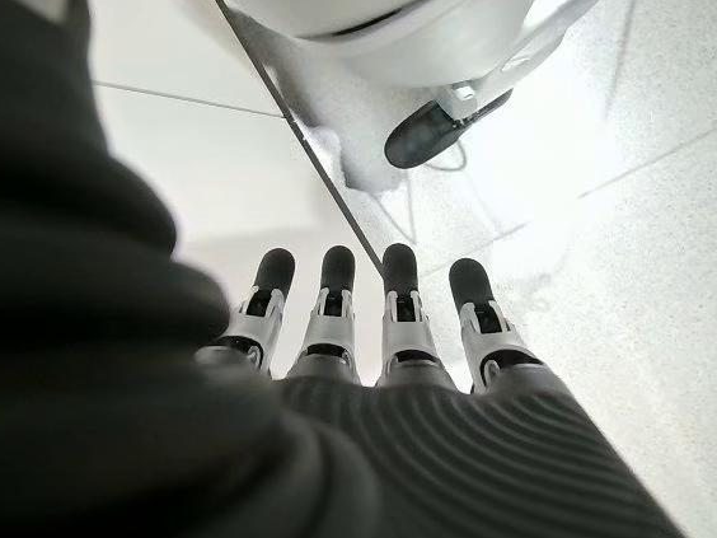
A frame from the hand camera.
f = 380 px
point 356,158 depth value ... 592 millimetres
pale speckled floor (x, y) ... 676,211
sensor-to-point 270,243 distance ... 348 millimetres
